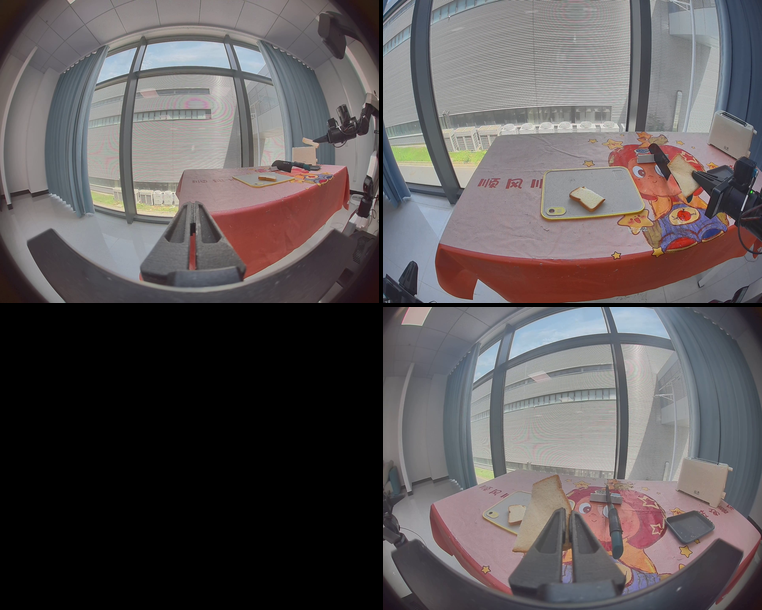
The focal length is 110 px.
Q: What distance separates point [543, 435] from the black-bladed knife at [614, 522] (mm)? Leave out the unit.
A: 1082
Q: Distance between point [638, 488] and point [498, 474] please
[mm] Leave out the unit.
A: 1545
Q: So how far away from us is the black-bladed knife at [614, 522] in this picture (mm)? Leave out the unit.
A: 204
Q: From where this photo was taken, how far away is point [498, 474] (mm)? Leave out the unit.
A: 1299
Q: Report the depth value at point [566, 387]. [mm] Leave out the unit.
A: 963
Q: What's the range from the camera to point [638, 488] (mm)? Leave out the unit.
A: 470
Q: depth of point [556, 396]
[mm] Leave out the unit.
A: 1010
